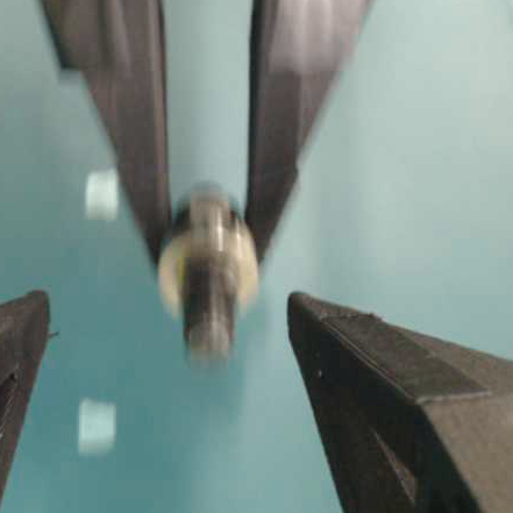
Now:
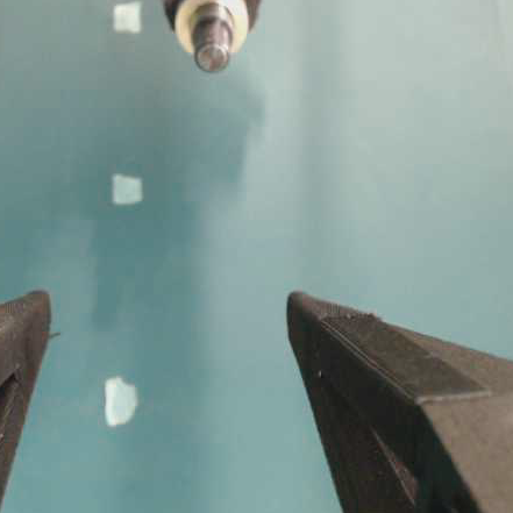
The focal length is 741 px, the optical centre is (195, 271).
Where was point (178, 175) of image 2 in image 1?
[162, 403]
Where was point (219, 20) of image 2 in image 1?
[216, 281]
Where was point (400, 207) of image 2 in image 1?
hidden
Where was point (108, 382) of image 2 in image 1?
out of view
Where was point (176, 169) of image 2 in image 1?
[159, 395]
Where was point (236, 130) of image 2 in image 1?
[236, 339]
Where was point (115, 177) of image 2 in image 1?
[81, 408]
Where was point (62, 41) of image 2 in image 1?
[18, 219]
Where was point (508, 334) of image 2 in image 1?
out of view
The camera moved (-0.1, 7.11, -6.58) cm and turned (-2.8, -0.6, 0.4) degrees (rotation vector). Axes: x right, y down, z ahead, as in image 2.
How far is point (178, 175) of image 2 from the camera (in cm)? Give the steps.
In image 1: (162, 403)
Lens distortion: small
Without the rotation = (162, 403) rotated by (2.8, 0.6, -0.4) degrees = (171, 366)
Disparity in y = 366 - 175 = 191 px
Pixels from centre = 366 - 271 = 95 px
Depth = (focal length · move down - pixels from centre · move ahead) / disparity = (741 · 7.11 - 95 · (-6.58)) / 191 = (5268.51 - (-625.1)) / 191 = 5893.61 / 191 = 30.9 cm
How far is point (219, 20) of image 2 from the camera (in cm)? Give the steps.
In image 1: (216, 281)
Lens distortion: small
Without the rotation = (216, 281) rotated by (2.8, 0.6, -0.4) degrees = (224, 245)
Disparity in y = 245 - 20 = 225 px
Pixels from centre = 245 - 271 = -26 px
Depth = (focal length · move down - pixels from centre · move ahead) / disparity = (741 · 7.11 - (-26) · (-6.58)) / 225 = (5268.51 - 171.08) / 225 = 5097.43 / 225 = 22.7 cm
